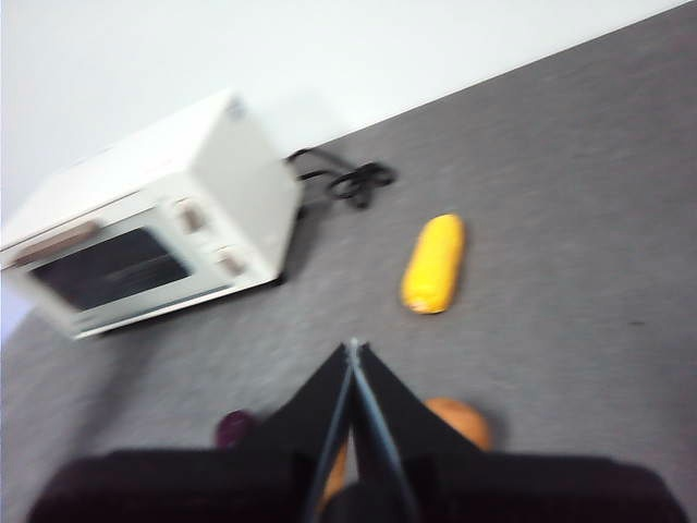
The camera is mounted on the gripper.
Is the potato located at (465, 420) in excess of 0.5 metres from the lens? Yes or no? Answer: No.
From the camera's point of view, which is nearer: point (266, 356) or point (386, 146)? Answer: point (266, 356)
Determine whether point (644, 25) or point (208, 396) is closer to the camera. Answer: point (208, 396)
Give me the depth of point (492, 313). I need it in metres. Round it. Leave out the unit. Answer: 0.46
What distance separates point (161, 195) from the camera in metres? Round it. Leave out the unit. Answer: 0.52
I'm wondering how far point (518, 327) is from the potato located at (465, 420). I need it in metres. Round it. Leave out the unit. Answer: 0.12
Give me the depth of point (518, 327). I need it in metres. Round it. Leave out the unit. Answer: 0.43
